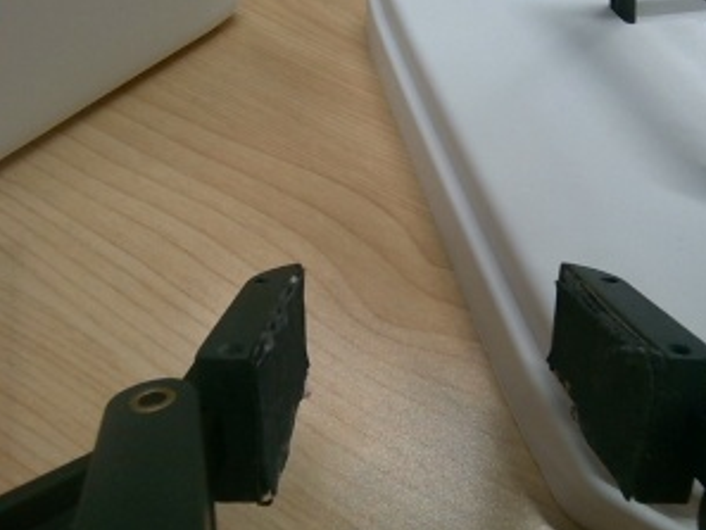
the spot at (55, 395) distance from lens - 13.4 centimeters
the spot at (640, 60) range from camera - 16.9 centimeters
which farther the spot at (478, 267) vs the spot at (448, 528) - the spot at (478, 267)
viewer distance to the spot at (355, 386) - 13.2 centimeters
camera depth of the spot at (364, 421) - 12.6 centimeters
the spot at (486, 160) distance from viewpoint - 14.2 centimeters
